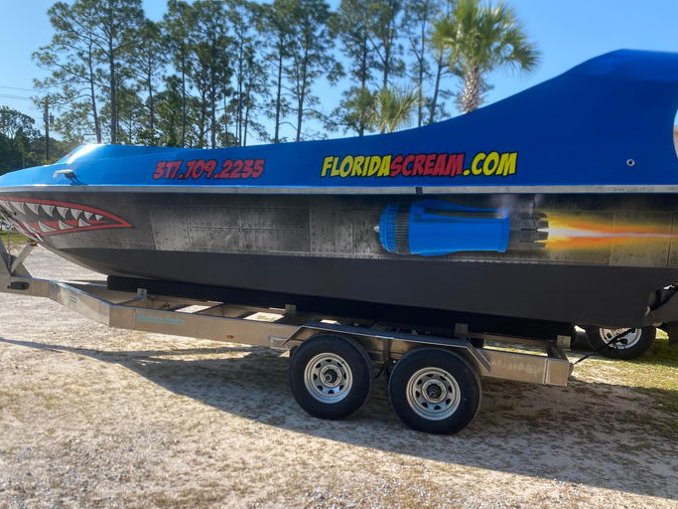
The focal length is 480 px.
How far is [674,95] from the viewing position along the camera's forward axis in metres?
3.26

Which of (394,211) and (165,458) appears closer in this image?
(165,458)

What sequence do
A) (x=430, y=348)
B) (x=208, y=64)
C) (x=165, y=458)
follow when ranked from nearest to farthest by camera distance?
(x=165, y=458), (x=430, y=348), (x=208, y=64)

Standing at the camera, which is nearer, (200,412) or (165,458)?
(165,458)

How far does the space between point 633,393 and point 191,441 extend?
431 centimetres

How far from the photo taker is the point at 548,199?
3.51 meters

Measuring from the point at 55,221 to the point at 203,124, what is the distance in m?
22.0

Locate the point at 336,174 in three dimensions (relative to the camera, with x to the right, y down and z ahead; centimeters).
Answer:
(-2, -66, 400)

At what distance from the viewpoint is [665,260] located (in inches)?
133

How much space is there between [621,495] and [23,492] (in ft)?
11.2

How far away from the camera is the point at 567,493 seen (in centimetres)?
288

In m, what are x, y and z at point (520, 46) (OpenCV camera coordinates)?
(4.32, -4.95, 11.54)

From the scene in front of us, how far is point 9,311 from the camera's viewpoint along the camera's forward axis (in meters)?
7.22

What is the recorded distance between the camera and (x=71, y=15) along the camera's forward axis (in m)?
23.0

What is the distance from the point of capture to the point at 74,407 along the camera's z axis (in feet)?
12.7

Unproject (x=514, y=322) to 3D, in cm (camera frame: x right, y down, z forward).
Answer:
(153, 59, 422)

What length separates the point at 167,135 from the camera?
21.7 meters

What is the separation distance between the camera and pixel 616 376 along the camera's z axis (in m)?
5.53

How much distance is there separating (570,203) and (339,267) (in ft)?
5.99

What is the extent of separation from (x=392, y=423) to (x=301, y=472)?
1146 mm

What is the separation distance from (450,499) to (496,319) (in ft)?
5.93

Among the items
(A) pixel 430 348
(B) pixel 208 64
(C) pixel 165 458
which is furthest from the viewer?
(B) pixel 208 64
